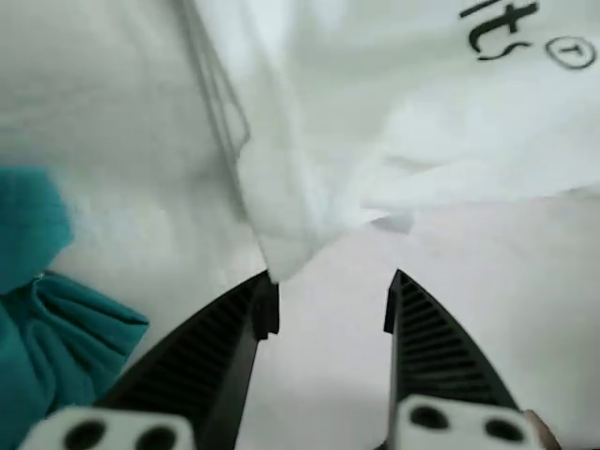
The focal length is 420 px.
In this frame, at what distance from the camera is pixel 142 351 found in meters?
0.193

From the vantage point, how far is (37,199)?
0.434 ft

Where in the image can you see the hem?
(281, 257)

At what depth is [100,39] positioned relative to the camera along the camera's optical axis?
12.5 cm

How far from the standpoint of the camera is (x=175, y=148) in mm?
145

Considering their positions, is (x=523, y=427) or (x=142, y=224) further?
(x=142, y=224)

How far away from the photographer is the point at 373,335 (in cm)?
19.6

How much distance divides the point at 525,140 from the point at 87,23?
0.145 metres

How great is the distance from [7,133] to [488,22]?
15.6 centimetres

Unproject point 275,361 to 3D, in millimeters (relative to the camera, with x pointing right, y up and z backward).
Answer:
(-12, -64, -201)

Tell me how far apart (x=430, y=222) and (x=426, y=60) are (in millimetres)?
62

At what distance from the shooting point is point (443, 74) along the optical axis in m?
0.134

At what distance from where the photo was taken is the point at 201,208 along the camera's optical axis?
0.157 m

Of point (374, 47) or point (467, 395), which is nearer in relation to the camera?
point (467, 395)

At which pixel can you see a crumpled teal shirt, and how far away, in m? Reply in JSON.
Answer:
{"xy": [46, 282], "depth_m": 0.163}

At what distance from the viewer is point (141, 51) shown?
0.128 meters

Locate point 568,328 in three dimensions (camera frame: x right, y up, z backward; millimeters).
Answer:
(127, -49, -201)

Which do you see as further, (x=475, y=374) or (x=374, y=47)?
(x=374, y=47)

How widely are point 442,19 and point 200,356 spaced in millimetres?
117
